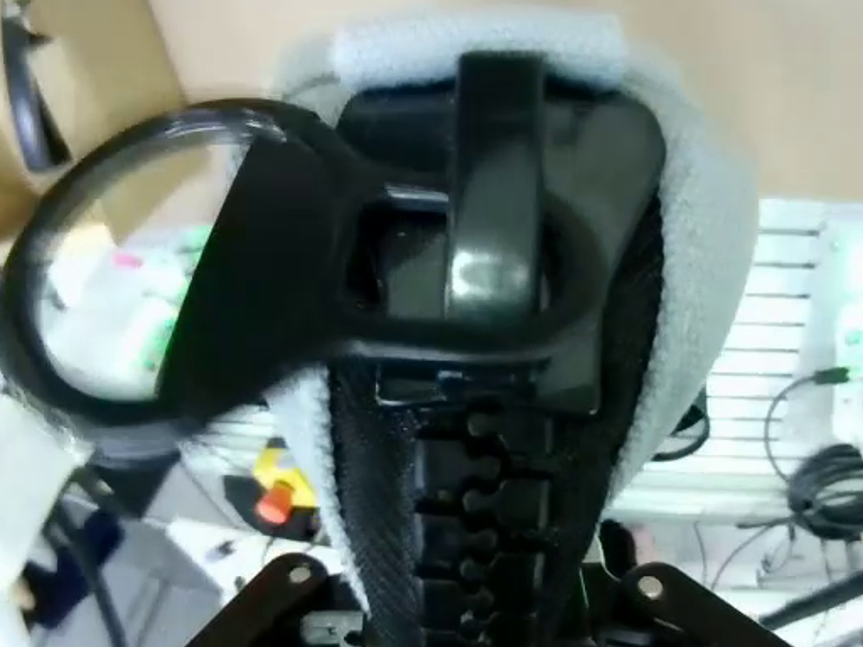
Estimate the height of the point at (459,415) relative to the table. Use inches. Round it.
~8 inches
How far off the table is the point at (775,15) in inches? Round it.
~0 inches
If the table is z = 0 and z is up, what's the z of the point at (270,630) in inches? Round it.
~9 inches
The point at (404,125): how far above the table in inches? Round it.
~7 inches
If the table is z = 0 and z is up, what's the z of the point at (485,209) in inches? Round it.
~8 inches
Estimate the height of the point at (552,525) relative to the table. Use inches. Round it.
~8 inches
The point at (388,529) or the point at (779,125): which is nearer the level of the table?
The point at (779,125)
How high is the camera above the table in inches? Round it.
~10 inches
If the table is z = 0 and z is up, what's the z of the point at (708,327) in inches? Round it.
~7 inches
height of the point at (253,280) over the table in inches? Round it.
~8 inches
